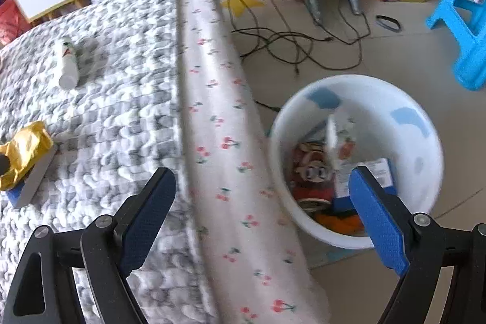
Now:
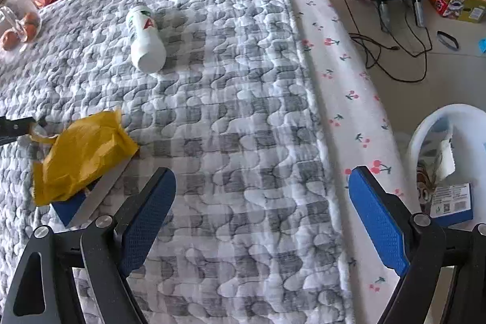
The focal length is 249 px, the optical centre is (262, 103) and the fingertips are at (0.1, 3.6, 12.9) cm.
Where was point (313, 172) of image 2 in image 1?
[167, 150]
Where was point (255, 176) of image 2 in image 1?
[125, 157]
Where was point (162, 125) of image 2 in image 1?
[74, 127]
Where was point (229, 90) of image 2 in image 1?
[117, 94]
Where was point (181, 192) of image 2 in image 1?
[81, 174]
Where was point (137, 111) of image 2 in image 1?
[60, 119]
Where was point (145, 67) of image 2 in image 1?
[64, 85]
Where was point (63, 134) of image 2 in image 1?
[11, 142]
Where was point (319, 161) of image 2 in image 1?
[173, 141]
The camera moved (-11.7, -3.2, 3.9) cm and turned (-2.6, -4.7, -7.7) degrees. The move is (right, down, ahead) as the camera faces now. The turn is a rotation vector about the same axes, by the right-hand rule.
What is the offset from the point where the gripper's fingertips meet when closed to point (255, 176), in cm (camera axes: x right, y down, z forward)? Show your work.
In image 1: (125, 157)
Lens distortion: too large to triangulate
Depth by eye ~ 19.1 cm
Right of the camera ~ -0.6 cm
Down from the camera ~ 5.8 cm
From the fingertips = (right, down, depth) - fingertips = (-0.6, 5.8, 19.1) - (0.1, 3.6, 12.9) = (-0.7, 2.2, 6.2) cm
If I closed now, would that point be between the fingertips? no
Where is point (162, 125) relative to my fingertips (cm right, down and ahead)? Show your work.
In image 1: (74, 127)
Lens distortion: too large to triangulate
Depth by eye ~ 21.8 cm
Right of the camera ~ -9.3 cm
Down from the camera ~ 2.1 cm
From the fingertips = (right, down, depth) - fingertips = (-9.3, 2.1, 21.8) - (0.1, 3.6, 12.9) = (-9.4, -1.5, 8.9) cm
If I closed now, would that point be between the fingertips? no
